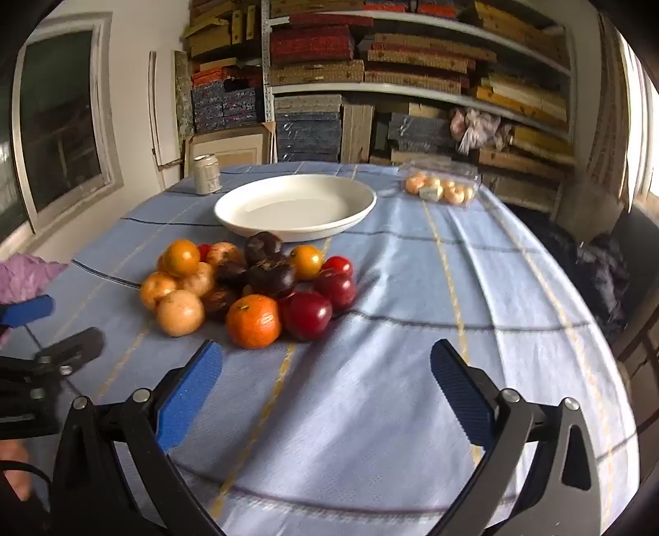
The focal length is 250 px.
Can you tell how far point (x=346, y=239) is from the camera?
Measured from the camera, point (x=346, y=239) is 14.0 inches away.
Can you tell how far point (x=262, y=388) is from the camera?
Measured from the camera, point (x=262, y=388) is 7.0 inches away.
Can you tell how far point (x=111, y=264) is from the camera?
Measured from the camera, point (x=111, y=264) is 12.4 inches away.
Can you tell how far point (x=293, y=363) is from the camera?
Measured from the camera, point (x=293, y=363) is 7.8 inches away.
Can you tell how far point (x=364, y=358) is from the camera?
Measured from the camera, point (x=364, y=358) is 7.8 inches away.
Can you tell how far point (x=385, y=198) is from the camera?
Measured from the camera, point (x=385, y=198) is 19.0 inches away.
